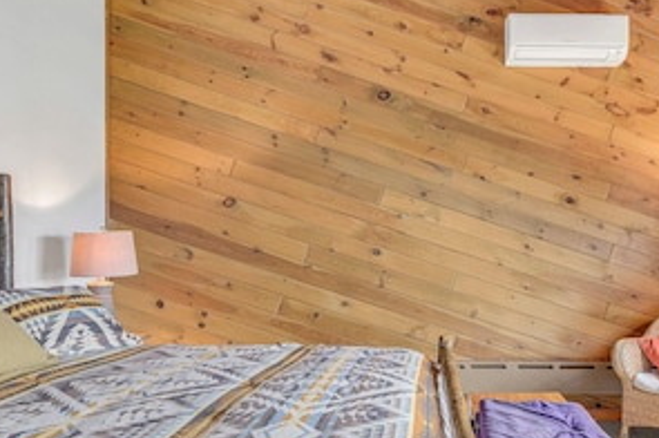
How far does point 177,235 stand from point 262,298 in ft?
2.21

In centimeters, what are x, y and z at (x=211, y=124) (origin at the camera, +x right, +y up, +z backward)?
(-70, 60, -390)

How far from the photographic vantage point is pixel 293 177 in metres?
3.79

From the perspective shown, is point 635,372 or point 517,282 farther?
point 517,282

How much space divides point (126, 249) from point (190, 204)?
658 millimetres

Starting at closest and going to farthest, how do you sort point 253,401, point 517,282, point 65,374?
point 253,401 < point 65,374 < point 517,282

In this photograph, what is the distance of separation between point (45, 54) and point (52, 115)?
0.32m

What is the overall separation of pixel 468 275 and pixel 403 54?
1.45 m

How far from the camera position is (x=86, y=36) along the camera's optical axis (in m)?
3.79

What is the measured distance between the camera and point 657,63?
10.9 feet

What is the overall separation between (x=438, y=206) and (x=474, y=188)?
0.25m

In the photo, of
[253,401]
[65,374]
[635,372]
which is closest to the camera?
[253,401]

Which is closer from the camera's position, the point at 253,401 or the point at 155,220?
the point at 253,401

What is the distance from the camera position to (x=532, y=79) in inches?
137

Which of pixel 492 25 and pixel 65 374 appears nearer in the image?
pixel 65 374

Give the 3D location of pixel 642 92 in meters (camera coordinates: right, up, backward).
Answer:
(1.98, 0.80, -3.34)

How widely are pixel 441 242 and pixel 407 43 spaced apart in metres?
1.27

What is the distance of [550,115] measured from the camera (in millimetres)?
3460

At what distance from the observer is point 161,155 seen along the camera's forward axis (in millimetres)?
3982

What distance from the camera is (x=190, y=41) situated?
3935 mm

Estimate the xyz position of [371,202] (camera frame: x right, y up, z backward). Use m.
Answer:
(0.30, 0.10, -3.68)

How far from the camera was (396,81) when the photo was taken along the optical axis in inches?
143

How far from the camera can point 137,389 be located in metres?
1.90
